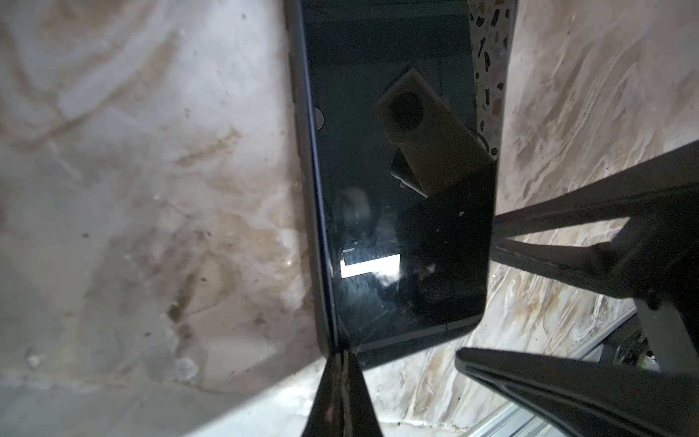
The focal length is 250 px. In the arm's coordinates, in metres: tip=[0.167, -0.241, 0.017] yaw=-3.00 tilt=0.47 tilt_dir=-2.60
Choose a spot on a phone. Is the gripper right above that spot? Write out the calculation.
Phone: at (411, 293)
Going straight down, the gripper lands at: (329, 348)
Gap right in the image ~ 0.032 m
Gap up in the image ~ 0.023 m
Image right, in the arm's axes = (cos(yaw), sin(yaw)) = (cos(-3.00), sin(-3.00)) = (-0.990, -0.141)
Image up, in the arm's axes = (-sin(yaw), cos(yaw)) = (0.141, -0.990)
Move = gap right * image right + gap up * image up = 0.032 * (-0.990, -0.141) + 0.023 * (0.141, -0.990) = (-0.028, -0.027) m
Goal = tip + move = (0.167, -0.241) + (-0.028, -0.027) = (0.139, -0.268) m
Distance to move = sqrt((-0.028)**2 + (-0.027)**2) = 0.039 m
Lined up (within 0.02 m)? 0.039 >= 0.02, so no
